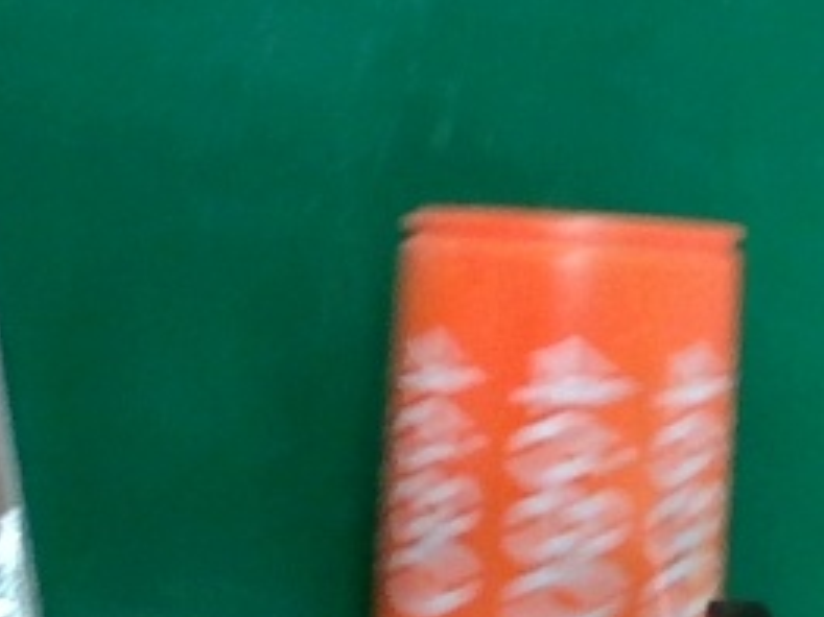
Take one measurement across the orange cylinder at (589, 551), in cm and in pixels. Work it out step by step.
Physical span ≈ 4.4 cm
Opposite edges: (382, 537), (722, 560)
Apparent span = sqrt((722 - 382)^2 + (560 - 537)^2) = 341 px
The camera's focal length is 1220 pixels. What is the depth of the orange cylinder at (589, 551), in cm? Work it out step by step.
Distance = focal length * physical span / apparent span = 1220 * 4.4 / 341 = 15.7 cm
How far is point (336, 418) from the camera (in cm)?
18.2
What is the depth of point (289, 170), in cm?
18.0
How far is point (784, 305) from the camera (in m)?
0.20
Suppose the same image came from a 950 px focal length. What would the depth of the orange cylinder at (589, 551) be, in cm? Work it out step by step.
Distance = focal length * physical span / apparent span = 950 * 4.4 / 341 = 12.3 cm
